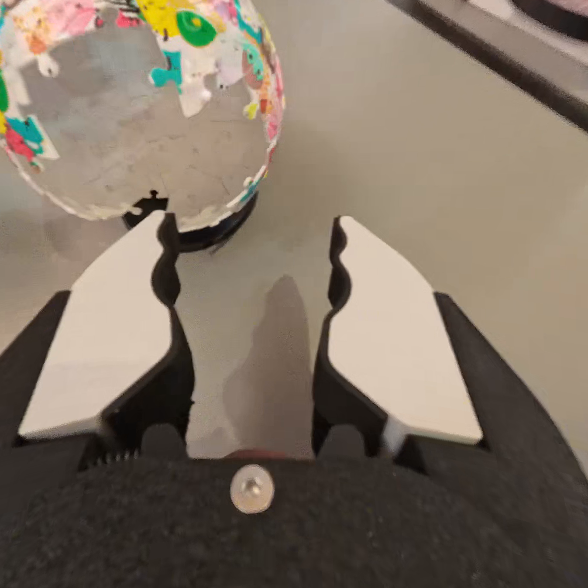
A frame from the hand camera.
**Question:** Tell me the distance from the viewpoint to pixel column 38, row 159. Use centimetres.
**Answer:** Roughly 11.3 centimetres.

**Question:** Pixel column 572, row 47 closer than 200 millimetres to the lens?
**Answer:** No.

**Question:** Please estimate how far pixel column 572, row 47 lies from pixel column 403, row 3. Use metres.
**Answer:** 0.133 metres or so.

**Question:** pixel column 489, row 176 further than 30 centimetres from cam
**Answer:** No.

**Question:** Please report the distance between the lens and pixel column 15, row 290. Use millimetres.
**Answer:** Close to 192 millimetres.

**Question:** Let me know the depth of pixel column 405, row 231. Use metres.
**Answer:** About 0.210 metres from the camera.

